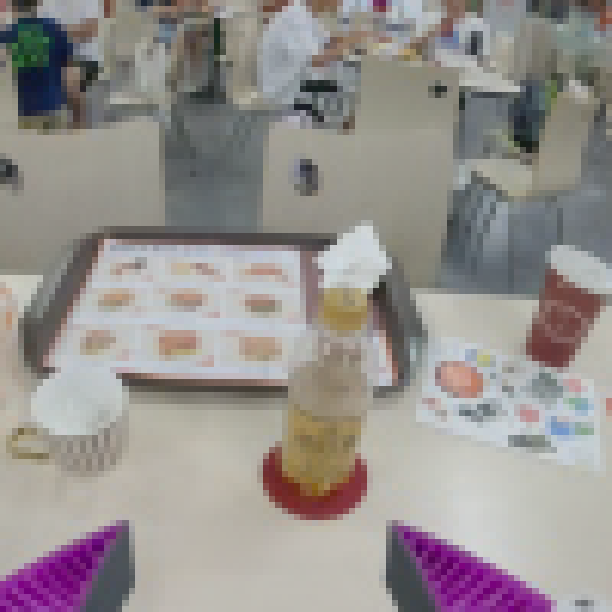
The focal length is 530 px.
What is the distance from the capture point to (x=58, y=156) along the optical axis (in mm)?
797

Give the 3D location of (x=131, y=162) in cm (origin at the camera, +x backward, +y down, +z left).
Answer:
(-82.3, -23.9, 28.2)

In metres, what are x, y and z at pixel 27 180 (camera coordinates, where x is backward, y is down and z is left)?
(-0.801, -0.219, 0.466)

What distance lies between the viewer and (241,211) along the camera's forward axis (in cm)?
252.5

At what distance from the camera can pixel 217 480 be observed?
42.6 cm

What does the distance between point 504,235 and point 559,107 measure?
1.003 meters

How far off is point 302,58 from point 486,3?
4728mm

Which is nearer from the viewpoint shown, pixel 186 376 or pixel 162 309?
pixel 186 376

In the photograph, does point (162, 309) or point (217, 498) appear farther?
point (162, 309)

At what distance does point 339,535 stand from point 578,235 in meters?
2.914

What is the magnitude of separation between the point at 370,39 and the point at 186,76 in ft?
7.149

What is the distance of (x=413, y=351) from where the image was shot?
554 millimetres

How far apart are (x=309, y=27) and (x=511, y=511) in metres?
2.284

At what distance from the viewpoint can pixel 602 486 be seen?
452 millimetres

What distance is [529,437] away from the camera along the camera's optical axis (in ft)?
1.644

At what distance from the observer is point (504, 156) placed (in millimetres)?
2380

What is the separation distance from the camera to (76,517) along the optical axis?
1.226ft

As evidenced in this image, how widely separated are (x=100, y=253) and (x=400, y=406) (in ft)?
1.456

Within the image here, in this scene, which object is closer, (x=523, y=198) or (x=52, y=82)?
(x=523, y=198)

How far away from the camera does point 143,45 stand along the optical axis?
242.2cm

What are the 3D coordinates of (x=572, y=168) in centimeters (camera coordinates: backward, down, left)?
(-189.6, -55.6, -106.7)

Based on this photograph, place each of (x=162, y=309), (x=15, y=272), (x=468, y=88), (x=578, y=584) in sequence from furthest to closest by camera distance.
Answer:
(x=468, y=88)
(x=15, y=272)
(x=162, y=309)
(x=578, y=584)

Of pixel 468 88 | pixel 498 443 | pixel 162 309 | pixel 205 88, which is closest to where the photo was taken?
pixel 498 443
